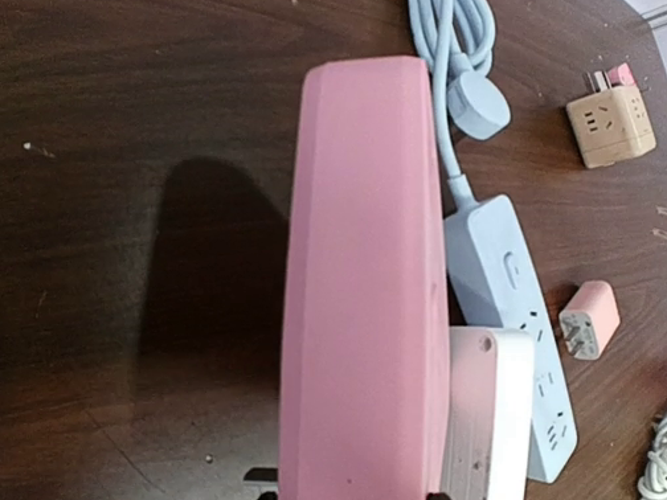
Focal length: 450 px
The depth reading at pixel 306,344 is eighty-four millimetres.
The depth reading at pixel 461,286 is two hundred twelve millimetres.
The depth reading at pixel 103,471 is one hundred thirty-six millimetres.
